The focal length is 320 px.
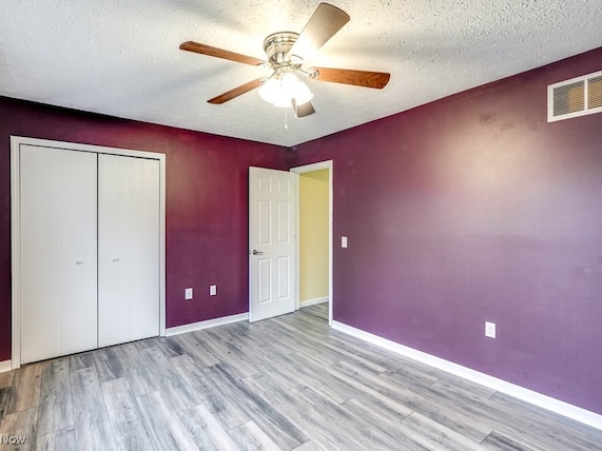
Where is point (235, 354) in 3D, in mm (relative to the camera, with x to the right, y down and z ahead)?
(-626, 1241, 3064)

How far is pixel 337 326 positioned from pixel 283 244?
1291mm

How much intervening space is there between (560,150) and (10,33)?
341cm

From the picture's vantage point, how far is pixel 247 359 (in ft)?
9.69

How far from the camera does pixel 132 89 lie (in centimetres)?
254

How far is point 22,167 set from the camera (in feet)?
9.22

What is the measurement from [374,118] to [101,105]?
260 cm

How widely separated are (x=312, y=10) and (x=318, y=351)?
2797 millimetres

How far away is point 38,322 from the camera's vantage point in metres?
2.89

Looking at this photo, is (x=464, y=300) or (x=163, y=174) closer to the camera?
(x=464, y=300)

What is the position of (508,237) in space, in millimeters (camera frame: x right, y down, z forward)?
(1552, 91, 2358)

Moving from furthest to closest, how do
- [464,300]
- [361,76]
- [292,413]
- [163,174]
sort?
[163,174] > [464,300] > [292,413] > [361,76]

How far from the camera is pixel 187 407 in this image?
2212 millimetres

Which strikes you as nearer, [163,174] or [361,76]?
[361,76]

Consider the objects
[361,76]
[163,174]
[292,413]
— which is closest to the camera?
[361,76]

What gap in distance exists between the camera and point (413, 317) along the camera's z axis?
2983mm

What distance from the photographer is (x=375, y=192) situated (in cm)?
335

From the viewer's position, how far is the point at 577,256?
80.3 inches

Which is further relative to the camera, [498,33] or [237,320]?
[237,320]

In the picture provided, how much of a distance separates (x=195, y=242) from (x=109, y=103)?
5.40ft

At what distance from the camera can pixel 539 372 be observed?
2202 mm

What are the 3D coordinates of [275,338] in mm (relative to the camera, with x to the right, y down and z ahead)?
(-275, 1241, 3486)

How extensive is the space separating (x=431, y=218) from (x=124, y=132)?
3.16 m
